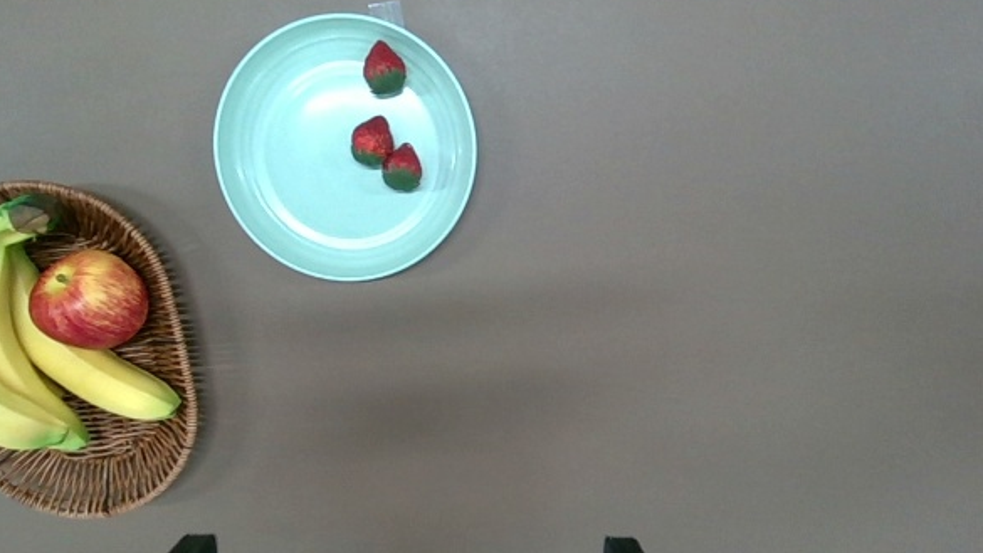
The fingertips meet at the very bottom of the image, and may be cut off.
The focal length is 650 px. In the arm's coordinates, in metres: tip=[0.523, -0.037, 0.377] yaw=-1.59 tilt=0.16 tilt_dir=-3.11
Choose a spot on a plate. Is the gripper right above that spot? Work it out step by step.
Plate: pixel (289, 180)
Going straight down, the gripper lands at: (437, 266)
Error right in the image ≈ -0.114 m
Error up in the image ≈ 0.073 m
Image right, in the arm's axes = (cos(yaw), sin(yaw)) = (cos(-1.59), sin(-1.59)) = (-0.019, -1.000)
Image up, in the arm's axes = (-sin(yaw), cos(yaw)) = (1.000, -0.019)
Move = error right × image right + error up × image up = -0.114 × (-0.019, -1.000) + 0.073 × (1.000, -0.019) = (0.075, 0.113) m
New position = tip + move = (0.523, -0.037) + (0.075, 0.113) = (0.598, 0.076) m
Distance to move = √(0.075² + 0.113²) = 0.136 m
Lined up (within 0.02 m)? 0.136 ≥ 0.02, so no
